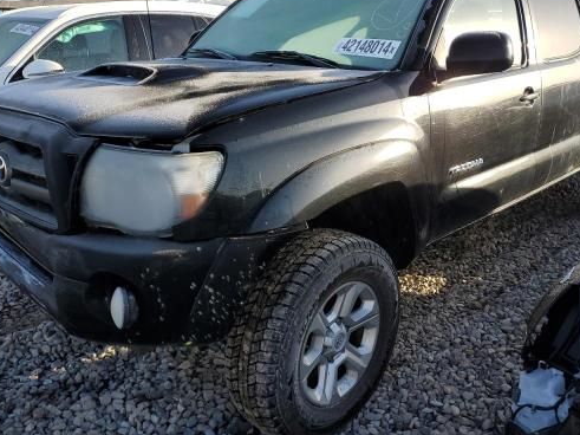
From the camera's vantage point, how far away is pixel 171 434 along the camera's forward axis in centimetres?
252

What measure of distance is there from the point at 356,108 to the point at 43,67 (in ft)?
8.47

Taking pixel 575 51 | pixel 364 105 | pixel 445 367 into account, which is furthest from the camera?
pixel 575 51

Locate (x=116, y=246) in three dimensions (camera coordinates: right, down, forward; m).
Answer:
(-0.56, 0.09, 2.01)

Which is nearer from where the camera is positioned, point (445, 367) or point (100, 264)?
point (100, 264)

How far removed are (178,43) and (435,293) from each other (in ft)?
10.6

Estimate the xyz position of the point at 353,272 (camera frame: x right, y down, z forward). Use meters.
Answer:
(0.24, 0.21, 2.30)

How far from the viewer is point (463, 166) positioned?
2.93 metres

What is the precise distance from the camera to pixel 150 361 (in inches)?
117

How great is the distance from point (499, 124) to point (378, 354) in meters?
1.38

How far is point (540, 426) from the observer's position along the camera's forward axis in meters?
1.65

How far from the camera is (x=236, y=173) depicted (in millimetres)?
2018

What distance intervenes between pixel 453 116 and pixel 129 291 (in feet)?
5.41

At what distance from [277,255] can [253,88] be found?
66cm

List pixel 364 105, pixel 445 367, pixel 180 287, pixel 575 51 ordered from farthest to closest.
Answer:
pixel 575 51
pixel 445 367
pixel 364 105
pixel 180 287

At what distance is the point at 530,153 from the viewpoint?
3439 mm

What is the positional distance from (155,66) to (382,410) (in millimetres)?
1842

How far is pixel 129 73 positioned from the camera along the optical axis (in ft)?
9.14

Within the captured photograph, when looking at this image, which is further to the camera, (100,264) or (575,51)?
(575,51)

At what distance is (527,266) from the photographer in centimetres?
404

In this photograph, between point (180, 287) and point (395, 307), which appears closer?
point (180, 287)

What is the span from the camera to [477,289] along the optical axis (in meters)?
3.71

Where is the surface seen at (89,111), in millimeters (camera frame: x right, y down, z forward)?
(-697, -368, 2178)
